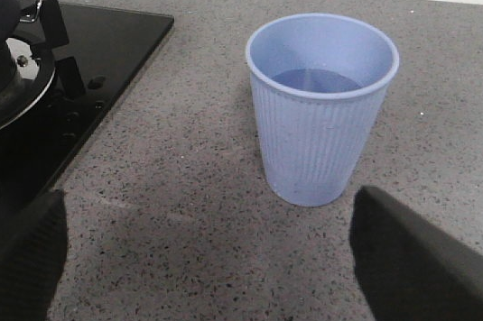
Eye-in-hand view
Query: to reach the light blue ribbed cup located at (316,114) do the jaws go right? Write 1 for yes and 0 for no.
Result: 1
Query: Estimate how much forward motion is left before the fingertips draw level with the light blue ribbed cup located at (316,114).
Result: Around 0.107 m to go.
